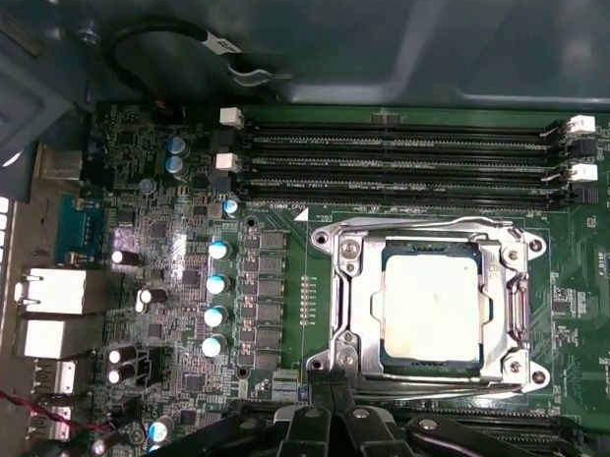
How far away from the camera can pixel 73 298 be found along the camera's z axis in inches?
5.80

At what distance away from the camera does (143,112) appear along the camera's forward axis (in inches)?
7.36

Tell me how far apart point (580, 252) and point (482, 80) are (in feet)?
0.285

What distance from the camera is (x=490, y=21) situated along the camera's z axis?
125mm

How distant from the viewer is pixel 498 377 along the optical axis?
15.9cm

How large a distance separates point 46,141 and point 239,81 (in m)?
0.083

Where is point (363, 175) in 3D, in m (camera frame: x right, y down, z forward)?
(0.026, -0.024, 0.176)

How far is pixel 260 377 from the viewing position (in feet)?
0.552

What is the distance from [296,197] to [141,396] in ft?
0.366

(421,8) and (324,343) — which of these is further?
(324,343)

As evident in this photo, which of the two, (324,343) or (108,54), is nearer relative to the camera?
(108,54)

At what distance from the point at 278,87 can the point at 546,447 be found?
0.621 ft

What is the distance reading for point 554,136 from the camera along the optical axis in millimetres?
168

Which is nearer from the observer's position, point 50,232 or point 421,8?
point 421,8

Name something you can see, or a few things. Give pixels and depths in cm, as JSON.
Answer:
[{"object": "capacitors", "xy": [216, 284], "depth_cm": 16.6}, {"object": "dark linkage", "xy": [318, 426], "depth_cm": 10.0}, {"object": "cpu", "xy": [431, 306], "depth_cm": 16.2}, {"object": "socket", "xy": [337, 318], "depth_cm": 16.7}]

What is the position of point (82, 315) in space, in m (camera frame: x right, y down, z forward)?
(-0.090, 0.036, 0.157)

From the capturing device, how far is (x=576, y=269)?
16.9cm

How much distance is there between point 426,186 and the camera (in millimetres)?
175
